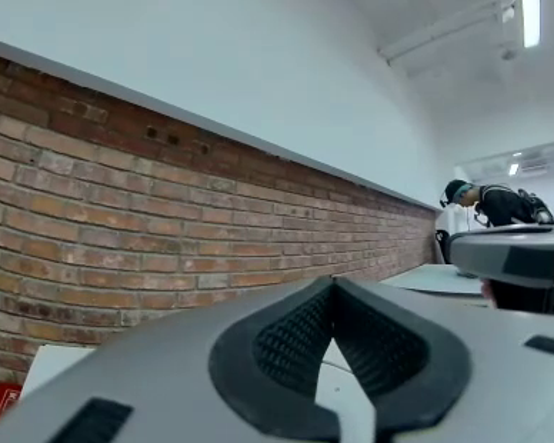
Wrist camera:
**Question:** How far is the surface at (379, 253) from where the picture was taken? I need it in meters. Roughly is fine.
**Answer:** 1.53 m from the camera.

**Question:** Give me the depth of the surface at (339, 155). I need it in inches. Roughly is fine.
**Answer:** It's about 42 in away.

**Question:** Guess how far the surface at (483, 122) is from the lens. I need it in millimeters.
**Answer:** I'd say 1982 mm.

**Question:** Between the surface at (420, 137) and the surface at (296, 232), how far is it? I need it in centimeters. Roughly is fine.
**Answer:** Close to 205 cm.

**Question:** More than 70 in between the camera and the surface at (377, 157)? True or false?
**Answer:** False

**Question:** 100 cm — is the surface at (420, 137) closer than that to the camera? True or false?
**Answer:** False

